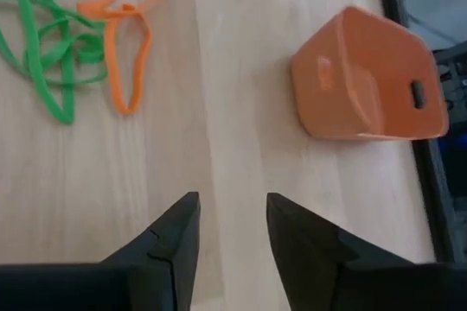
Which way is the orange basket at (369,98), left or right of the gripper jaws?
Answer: Right
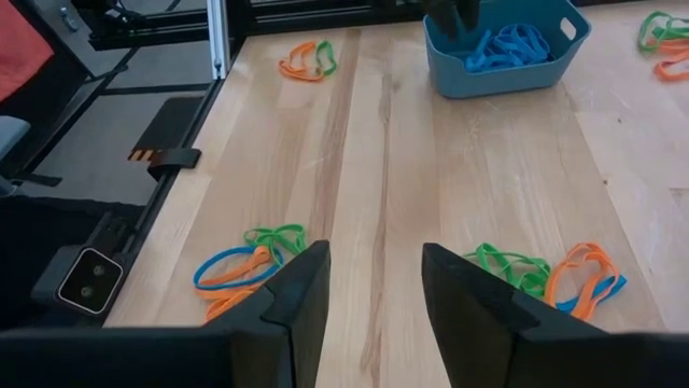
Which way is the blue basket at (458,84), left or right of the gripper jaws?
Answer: Right
